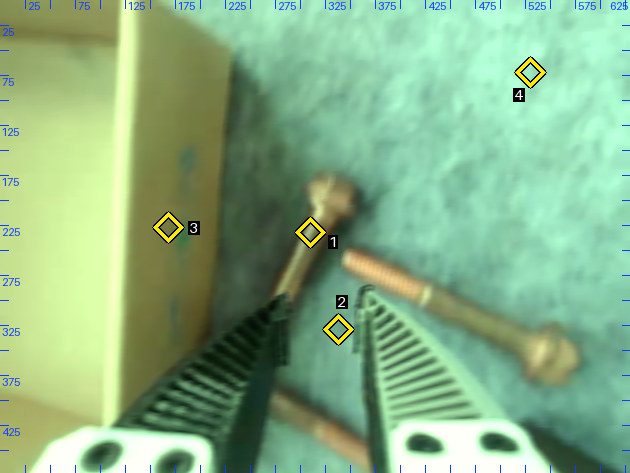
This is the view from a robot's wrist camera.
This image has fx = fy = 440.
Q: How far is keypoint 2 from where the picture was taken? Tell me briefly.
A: Estimated at 15.5 centimetres.
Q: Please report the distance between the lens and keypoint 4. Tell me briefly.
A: Depth: 13.0 centimetres.
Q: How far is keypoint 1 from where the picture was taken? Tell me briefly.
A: It's 14.4 centimetres away.
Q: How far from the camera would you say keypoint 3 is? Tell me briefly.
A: It's about 12.8 centimetres away.
